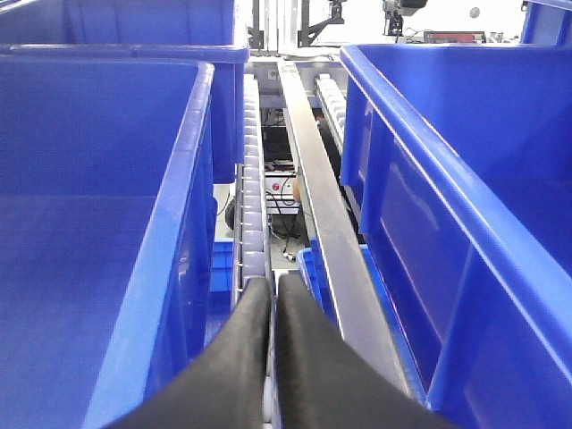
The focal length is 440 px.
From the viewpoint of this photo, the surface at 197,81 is 39.6 cm away.
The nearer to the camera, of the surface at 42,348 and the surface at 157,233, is the surface at 157,233.
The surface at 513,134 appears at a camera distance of 53.4 cm.
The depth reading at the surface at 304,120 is 65.1 cm.
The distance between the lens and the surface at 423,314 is 31.9 cm.
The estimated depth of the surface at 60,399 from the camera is 28.9 cm.
